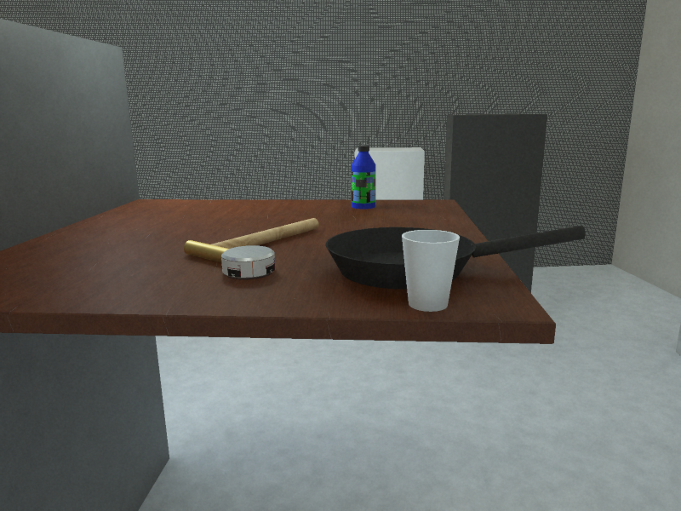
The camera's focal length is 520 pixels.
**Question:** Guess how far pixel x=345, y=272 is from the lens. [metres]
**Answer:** 0.803

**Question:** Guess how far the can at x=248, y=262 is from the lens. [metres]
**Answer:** 0.804

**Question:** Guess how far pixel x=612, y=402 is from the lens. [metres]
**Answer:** 2.144

